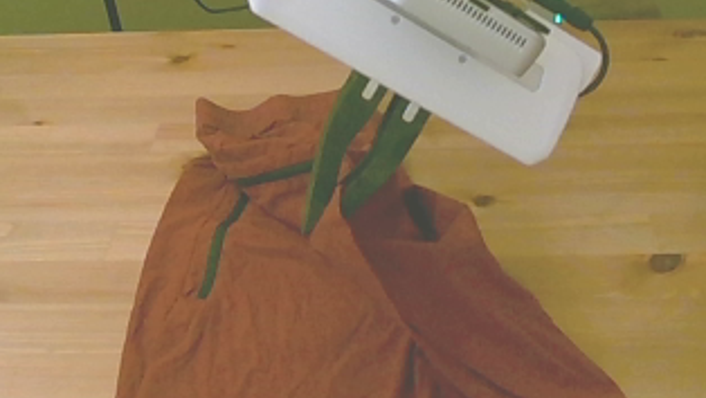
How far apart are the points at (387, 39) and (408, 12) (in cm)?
1.9
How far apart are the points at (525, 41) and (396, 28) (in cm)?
7.6
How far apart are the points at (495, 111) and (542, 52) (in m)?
0.044
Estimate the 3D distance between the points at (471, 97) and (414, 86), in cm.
3.4
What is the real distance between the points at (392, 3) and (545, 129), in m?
0.119
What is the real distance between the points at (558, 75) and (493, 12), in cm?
5.5
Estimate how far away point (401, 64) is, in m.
0.499
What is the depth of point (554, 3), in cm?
52.0
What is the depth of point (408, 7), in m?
0.497
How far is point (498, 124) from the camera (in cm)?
51.4
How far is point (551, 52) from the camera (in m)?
0.512
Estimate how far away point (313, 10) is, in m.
0.486
